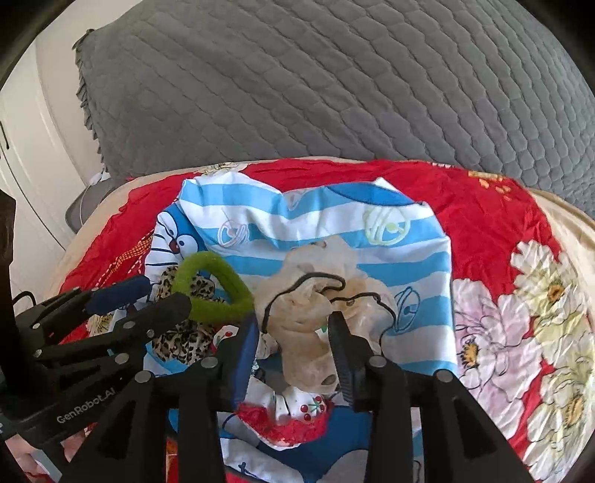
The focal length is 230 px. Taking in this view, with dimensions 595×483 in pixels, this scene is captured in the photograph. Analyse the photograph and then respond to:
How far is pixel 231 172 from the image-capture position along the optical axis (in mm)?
219

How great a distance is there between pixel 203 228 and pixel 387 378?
21.0 centimetres

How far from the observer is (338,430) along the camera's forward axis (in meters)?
0.125

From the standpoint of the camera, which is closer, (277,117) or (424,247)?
(424,247)

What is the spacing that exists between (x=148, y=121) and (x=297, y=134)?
0.421 metres

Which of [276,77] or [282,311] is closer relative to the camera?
[282,311]

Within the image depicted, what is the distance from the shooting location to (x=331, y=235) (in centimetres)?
19.3

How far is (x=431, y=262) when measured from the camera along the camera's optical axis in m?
0.161

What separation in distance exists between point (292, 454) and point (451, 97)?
52.1 centimetres

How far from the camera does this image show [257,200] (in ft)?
0.721

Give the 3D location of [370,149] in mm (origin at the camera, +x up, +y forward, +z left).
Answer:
(209, 387, -144)

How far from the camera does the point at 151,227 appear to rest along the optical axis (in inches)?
12.29

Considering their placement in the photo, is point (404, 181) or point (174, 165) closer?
point (404, 181)

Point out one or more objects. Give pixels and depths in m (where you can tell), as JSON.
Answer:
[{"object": "red floral quilt", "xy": [483, 223], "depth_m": 0.212}, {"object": "white cherry-print scrunchie", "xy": [298, 405], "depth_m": 0.115}, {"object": "cream scrunchie", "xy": [305, 308]}]

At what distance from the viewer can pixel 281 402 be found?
11.6cm

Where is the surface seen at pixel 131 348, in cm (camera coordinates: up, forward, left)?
(-4.6, 8.7, 8.4)

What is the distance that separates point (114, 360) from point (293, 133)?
18.30 inches

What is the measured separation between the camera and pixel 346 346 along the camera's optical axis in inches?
3.45
